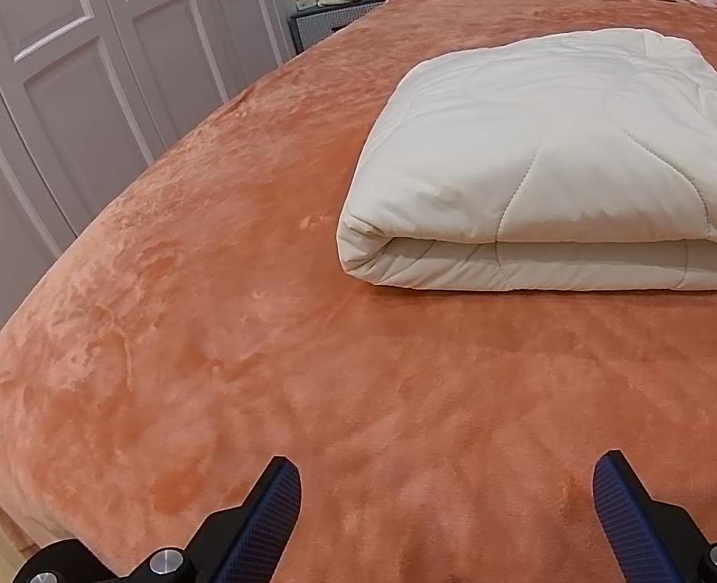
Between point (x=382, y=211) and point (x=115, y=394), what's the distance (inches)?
approximately 7.8 inches
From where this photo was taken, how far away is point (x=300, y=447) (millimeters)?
approximately 210 millimeters
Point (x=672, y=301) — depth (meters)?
approximately 0.218 meters
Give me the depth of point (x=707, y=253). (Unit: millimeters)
approximately 202 millimeters
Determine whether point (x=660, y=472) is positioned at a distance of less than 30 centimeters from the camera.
yes
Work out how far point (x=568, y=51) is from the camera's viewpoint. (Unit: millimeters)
approximately 274 millimeters
